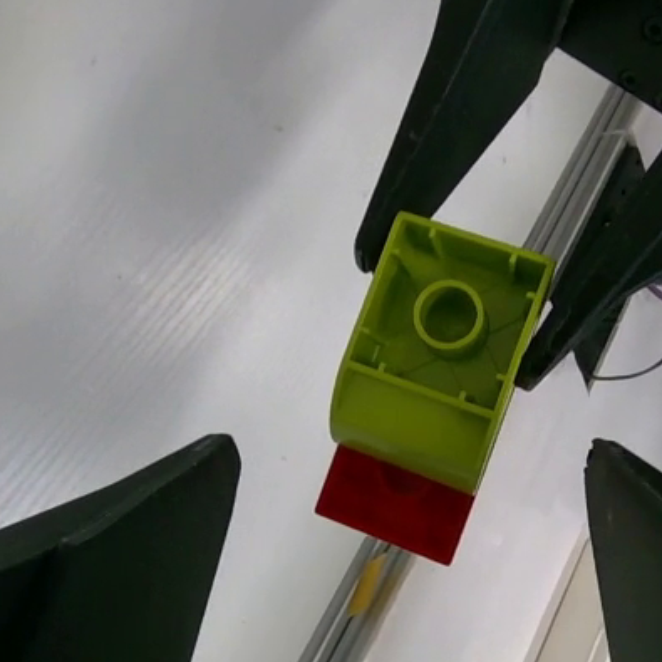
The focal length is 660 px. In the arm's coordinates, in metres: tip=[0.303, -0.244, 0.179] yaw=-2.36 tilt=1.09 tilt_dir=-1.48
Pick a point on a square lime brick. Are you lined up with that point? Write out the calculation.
Square lime brick: at (455, 299)
Going straight down, the gripper lands at: (86, 387)
Gap right in the image: about -0.007 m (measured parallel to the ground, though from here the point appears right of the landing spot)
Gap up in the image: about 0.035 m
Image right, in the arm's axes = (cos(yaw), sin(yaw)) = (cos(-2.36), sin(-2.36)) = (-0.710, -0.704)
Image up, in the arm's axes = (-sin(yaw), cos(yaw)) = (0.704, -0.710)
Move = gap right * image right + gap up * image up = -0.007 * (-0.710, -0.704) + 0.035 * (0.704, -0.710) = (0.030, -0.020) m
Goal = tip + move = (0.303, -0.244) + (0.030, -0.020) = (0.333, -0.264) m
Length of the move = sqrt(0.030^2 + (-0.020)^2) = 0.036 m
Lined up (within 0.02 m)? 0.036 >= 0.02, so no
